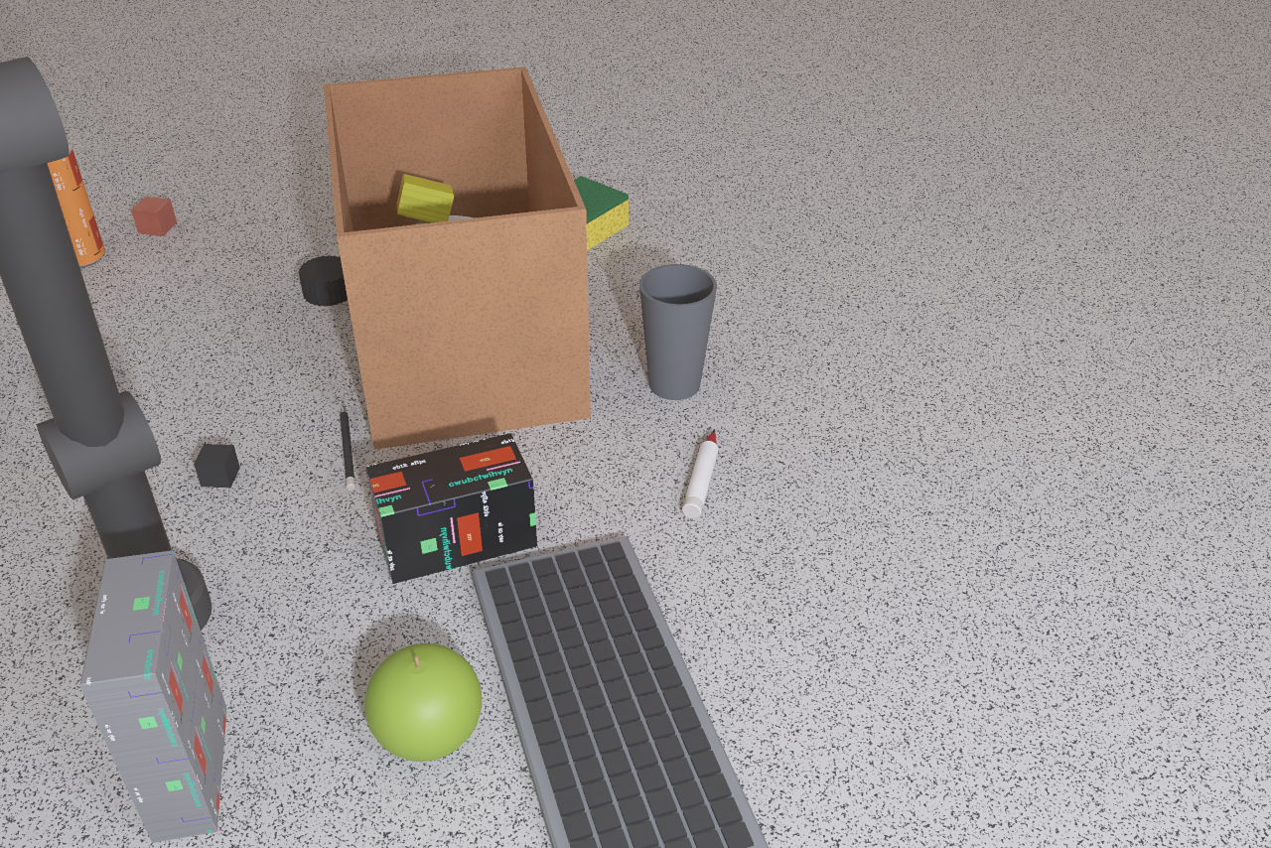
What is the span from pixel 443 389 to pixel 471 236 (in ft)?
0.507

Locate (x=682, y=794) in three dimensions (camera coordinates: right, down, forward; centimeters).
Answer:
(3.1, 24.3, 77.2)

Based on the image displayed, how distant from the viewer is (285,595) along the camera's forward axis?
3.043ft

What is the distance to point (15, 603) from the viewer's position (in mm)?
919

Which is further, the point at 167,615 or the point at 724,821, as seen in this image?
the point at 724,821

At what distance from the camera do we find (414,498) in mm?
904

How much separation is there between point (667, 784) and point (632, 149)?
3.152 feet

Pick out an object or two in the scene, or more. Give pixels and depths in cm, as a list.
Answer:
- box [453, 506]: 91.0 cm
- block [424, 200]: 112.7 cm

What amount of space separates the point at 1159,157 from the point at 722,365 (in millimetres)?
751

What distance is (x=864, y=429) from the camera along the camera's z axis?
3.582 ft

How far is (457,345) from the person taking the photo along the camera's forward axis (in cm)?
101.5

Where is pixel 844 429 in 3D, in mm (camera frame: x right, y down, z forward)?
(194, 5, 1092)

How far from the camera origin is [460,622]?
90.7 cm

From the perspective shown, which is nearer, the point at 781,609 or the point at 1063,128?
the point at 781,609

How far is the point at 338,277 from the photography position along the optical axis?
1.233m

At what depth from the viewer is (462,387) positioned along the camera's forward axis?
104.5 cm

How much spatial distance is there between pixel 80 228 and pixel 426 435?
19.99 inches

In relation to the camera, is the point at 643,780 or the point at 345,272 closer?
the point at 643,780
